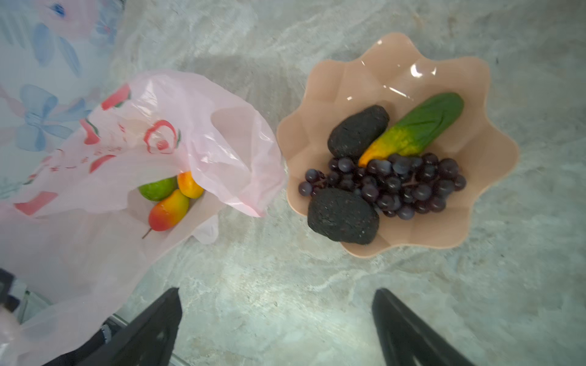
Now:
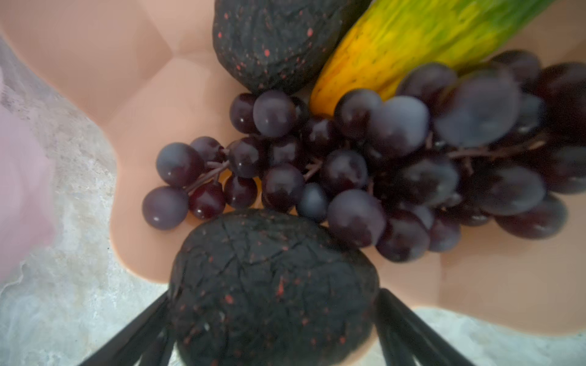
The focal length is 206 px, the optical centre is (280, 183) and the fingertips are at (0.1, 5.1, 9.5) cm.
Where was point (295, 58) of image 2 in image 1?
[355, 148]
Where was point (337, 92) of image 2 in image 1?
[368, 160]
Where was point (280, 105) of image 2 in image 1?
[348, 161]
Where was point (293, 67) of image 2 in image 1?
[354, 151]
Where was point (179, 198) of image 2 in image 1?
[310, 186]
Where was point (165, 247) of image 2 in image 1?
[304, 203]
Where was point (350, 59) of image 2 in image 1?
[373, 150]
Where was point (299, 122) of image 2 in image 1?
[354, 168]
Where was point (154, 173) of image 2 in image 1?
[303, 177]
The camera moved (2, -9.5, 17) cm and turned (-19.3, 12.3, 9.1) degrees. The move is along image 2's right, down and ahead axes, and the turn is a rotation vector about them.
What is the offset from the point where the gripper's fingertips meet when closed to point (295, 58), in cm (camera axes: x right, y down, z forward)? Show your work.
In image 1: (355, 148)
Lens distortion: small
Corrected for the turn = (355, 148) rotated by (19.3, -12.3, -9.1) degrees = (301, 64)
Shift in x = 301 − 295 = 6 px, too small to triangulate
Depth ≈ 8.0 cm
Right of the camera ≈ 0.6 cm
Down from the camera ≈ -4.6 cm
Offset = (right, down, depth) − fingertips = (0.6, -4.6, 8.0) − (0.1, 5.1, 9.5) = (0.5, -9.7, -1.5) cm
Is that point where the fingertips would close? no
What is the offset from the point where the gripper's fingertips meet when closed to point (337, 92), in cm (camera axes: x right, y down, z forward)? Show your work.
In image 1: (368, 160)
Lens distortion: small, but non-square pixels can throw off triangulation
Depth ≈ 9.1 cm
Right of the camera ≈ 2.5 cm
Down from the camera ≈ -3.7 cm
Offset = (right, down, depth) − fingertips = (2.5, -3.7, 9.1) − (0.1, 5.1, 9.5) = (2.4, -8.8, -0.4) cm
Is that point where the fingertips would close? no
